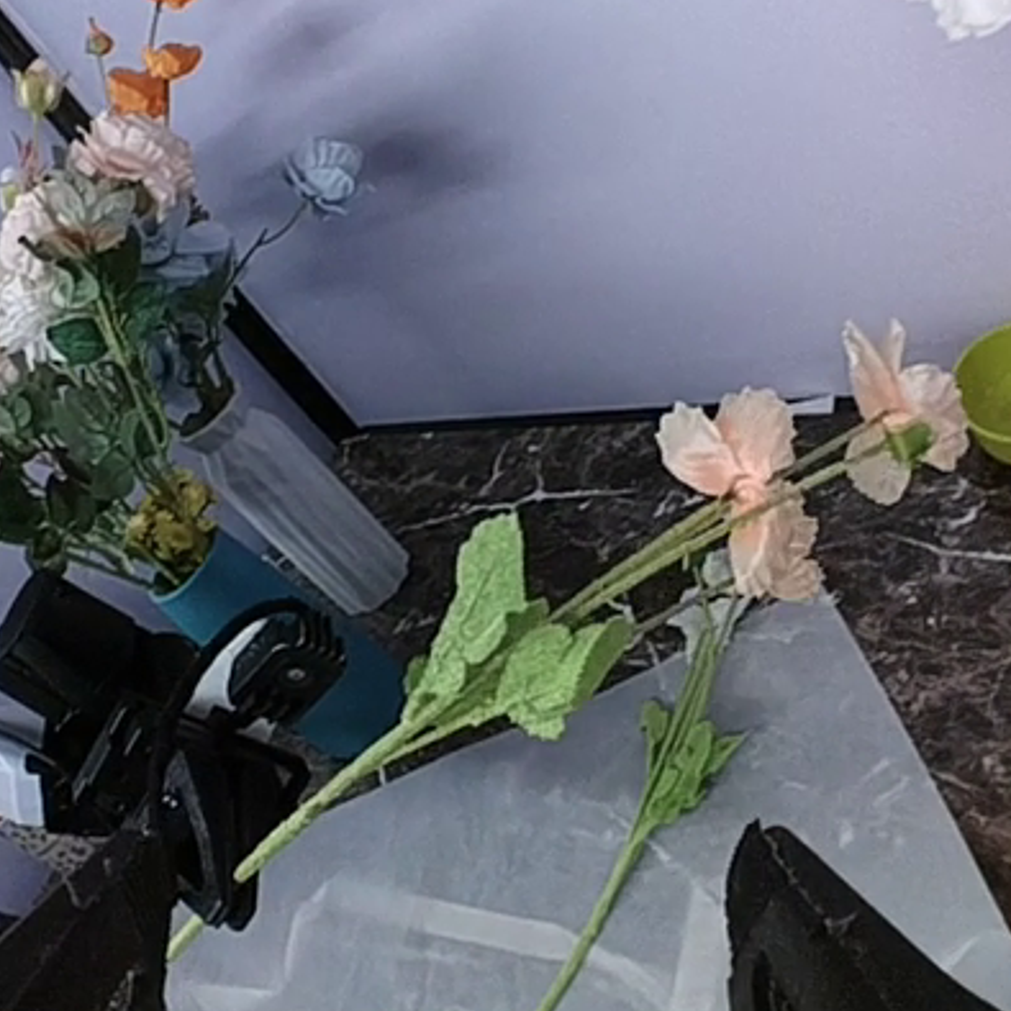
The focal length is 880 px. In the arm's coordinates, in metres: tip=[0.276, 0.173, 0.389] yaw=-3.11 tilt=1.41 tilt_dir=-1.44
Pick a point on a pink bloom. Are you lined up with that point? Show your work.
Pink bloom: pixel (730, 458)
Going straight down, the gripper lands: below the picture
Gap right in the picture ~ 0.038 m
Gap up in the picture ~ 0.178 m
Picture right, in the arm's axes = (cos(yaw), sin(yaw)) = (cos(-3.11), sin(-3.11)) = (-1.000, -0.032)
Picture up, in the arm's axes = (-sin(yaw), cos(yaw)) = (0.032, -1.000)
Move = gap right * picture right + gap up * picture up = 0.038 * (-1.000, -0.032) + 0.178 * (0.032, -1.000) = (-0.032, -0.179) m
Target = tip + move = (0.276, 0.173) + (-0.032, -0.179) = (0.244, -0.006) m
Distance to move = sqrt((-0.032)**2 + (-0.179)**2) = 0.182 m
Lined up (within 0.02 m)? 0.182 >= 0.02, so no
